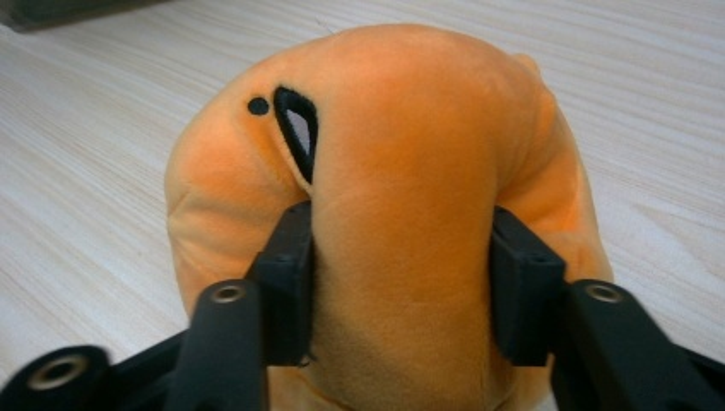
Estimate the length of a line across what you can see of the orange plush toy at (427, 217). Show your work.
Actual span ≈ 12.6 cm
Opposite edges: (168, 221), (594, 215)
Span in pixels = √((594 - 168)² + (221 - 215)²) = 426 px
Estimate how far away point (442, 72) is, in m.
0.09
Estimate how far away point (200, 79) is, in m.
0.23
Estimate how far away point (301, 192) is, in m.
0.10
